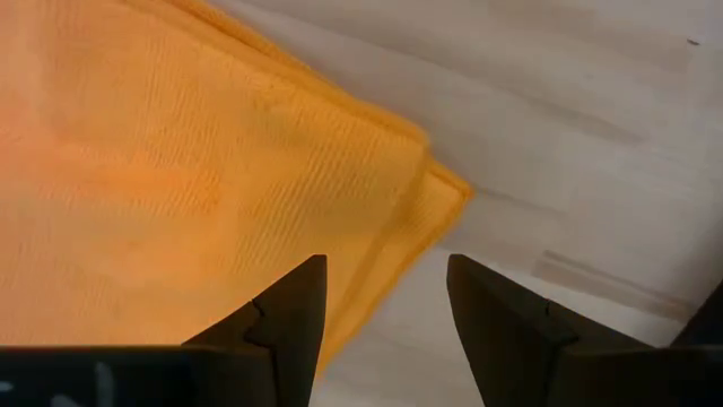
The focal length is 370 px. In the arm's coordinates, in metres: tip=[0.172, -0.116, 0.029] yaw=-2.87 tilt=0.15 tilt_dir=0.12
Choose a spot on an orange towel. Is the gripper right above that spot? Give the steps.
Orange towel: at (199, 167)
Spot straight below the gripper: (398, 222)
Offset right in the image ≈ -0.080 m
Offset up in the image ≈ 0.020 m
Image right, in the arm's axes = (cos(yaw), sin(yaw)) = (cos(-2.87), sin(-2.87)) = (-0.963, -0.268)
Image up, in the arm's axes = (-sin(yaw), cos(yaw)) = (0.268, -0.963)
Move = offset right × image right + offset up × image up = -0.080 × (-0.963, -0.268) + 0.020 × (0.268, -0.963) = (0.082, 0.002) m
Goal = tip + move = (0.172, -0.116) + (0.082, 0.002) = (0.254, -0.114) m
Distance to move = √(0.082² + 0.002²) = 0.082 m
Lined up (within 0.02 m)? 0.082 ≥ 0.02, so no
